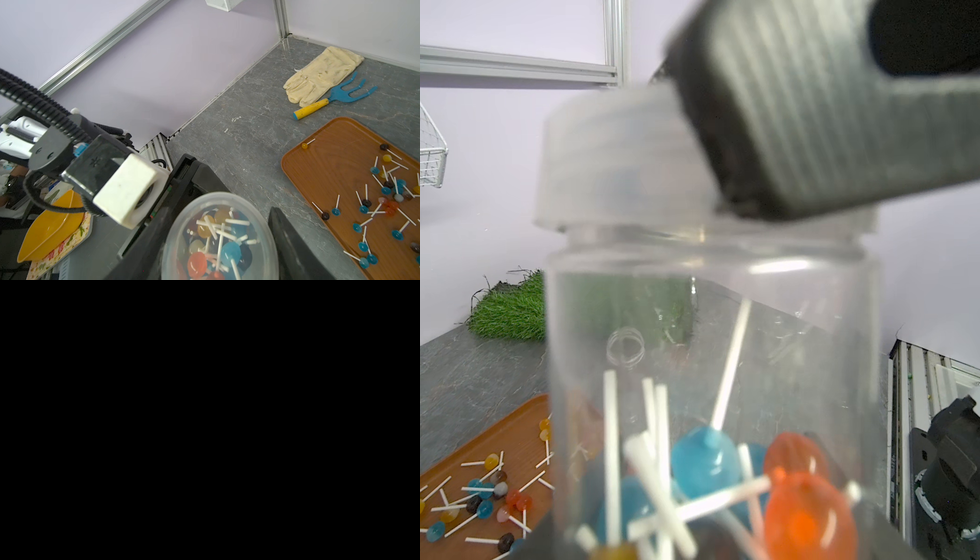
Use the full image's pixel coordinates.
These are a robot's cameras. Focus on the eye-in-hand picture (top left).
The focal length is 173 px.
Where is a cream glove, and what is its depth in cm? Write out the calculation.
Pixel: (321, 73)
Opposite edges: (289, 100), (350, 51)
Apparent size = sqrt((350 - 289)^2 + (100 - 51)^2) = 78 px
Physical size: about 25.0 cm
Depth = focal length * physical size / apparent size = 173 * 25.0 / 78 = 55.4 cm
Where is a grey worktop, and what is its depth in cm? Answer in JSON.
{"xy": [249, 131], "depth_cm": 58.1}
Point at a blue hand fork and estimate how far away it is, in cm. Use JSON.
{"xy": [343, 96], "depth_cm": 50.1}
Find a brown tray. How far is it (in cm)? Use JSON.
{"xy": [316, 164], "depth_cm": 43.7}
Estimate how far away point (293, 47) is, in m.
0.727
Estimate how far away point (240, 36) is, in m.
0.721
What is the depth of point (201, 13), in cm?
61.0
